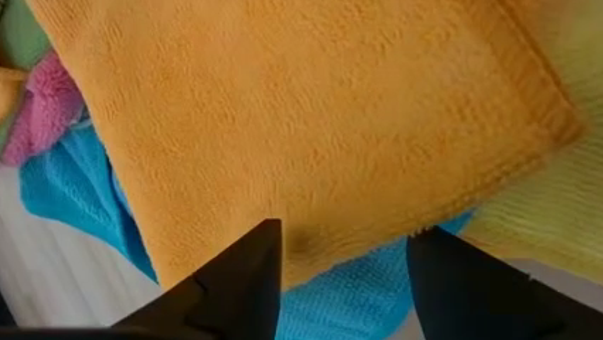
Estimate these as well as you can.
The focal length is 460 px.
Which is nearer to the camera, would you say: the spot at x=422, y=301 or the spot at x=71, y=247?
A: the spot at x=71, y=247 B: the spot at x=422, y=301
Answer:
B: the spot at x=422, y=301
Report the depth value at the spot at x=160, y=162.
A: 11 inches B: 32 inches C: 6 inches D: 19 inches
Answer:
C: 6 inches
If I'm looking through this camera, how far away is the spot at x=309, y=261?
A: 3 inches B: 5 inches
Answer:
B: 5 inches
